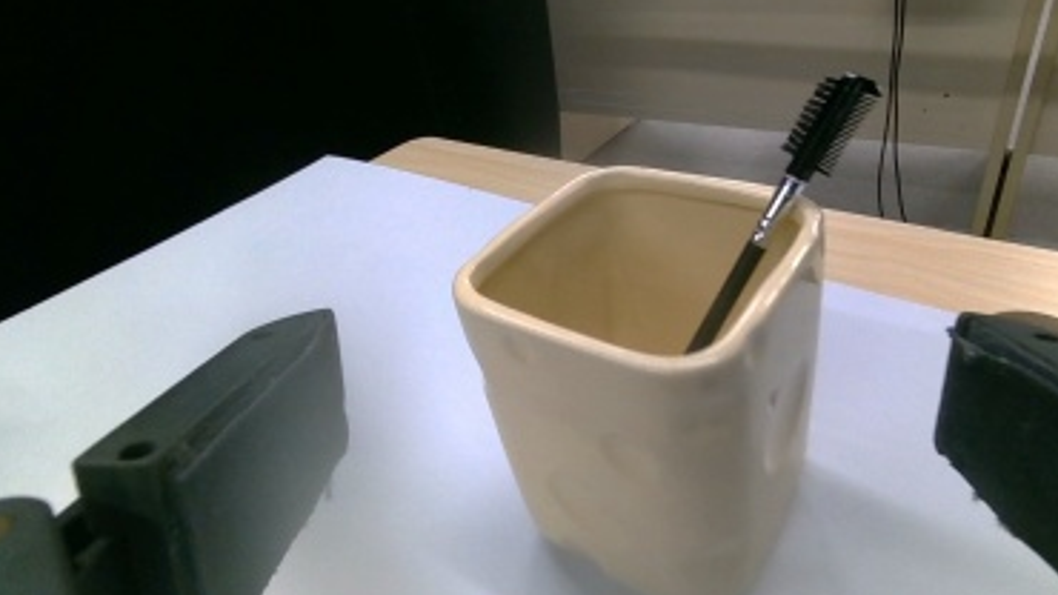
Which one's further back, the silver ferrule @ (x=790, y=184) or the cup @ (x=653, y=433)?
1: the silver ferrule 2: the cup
1
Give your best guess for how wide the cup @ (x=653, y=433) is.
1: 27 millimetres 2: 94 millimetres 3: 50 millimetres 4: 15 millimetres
2
